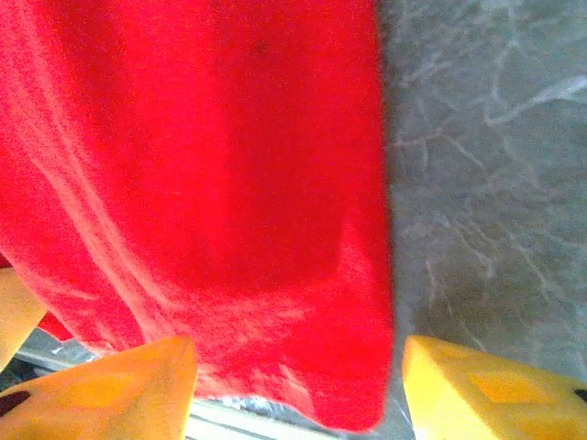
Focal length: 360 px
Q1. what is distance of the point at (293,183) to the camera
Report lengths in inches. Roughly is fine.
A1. Close to 3 in.

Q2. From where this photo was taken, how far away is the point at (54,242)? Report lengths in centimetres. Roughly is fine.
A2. Depth: 13 cm.

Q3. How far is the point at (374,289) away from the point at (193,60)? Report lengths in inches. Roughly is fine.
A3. I get 3 in.

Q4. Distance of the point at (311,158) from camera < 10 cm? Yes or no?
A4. Yes

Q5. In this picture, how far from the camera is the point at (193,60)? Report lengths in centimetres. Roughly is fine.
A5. I'd estimate 7 cm.

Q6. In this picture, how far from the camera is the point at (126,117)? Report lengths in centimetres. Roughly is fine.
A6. Looks like 9 cm.

